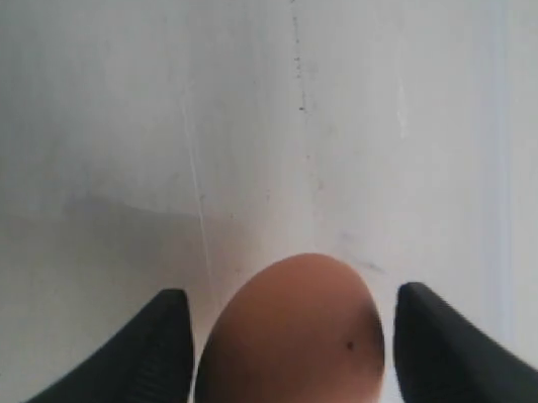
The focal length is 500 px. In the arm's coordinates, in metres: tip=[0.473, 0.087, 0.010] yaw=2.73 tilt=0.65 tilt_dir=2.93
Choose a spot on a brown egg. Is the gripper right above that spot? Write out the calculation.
Brown egg: at (291, 366)
Going straight down, the gripper lands at: (291, 324)
Gap right in the picture ~ -0.011 m
Gap up in the picture ~ 0.001 m
Picture right, in the arm's axes = (cos(yaw), sin(yaw)) = (cos(2.73), sin(2.73)) = (-0.916, 0.400)
Picture up, in the arm's axes = (-sin(yaw), cos(yaw)) = (-0.400, -0.916)
Move = gap right * picture right + gap up * picture up = -0.011 * (-0.916, 0.400) + 0.001 * (-0.400, -0.916) = (0.010, -0.005) m
Target = tip + move = (0.473, 0.087) + (0.010, -0.005) = (0.483, 0.082) m
Length of the move = sqrt(0.010**2 + (-0.005)**2) = 0.011 m
Lined up (within 0.02 m)? 0.011 < 0.02, so yes
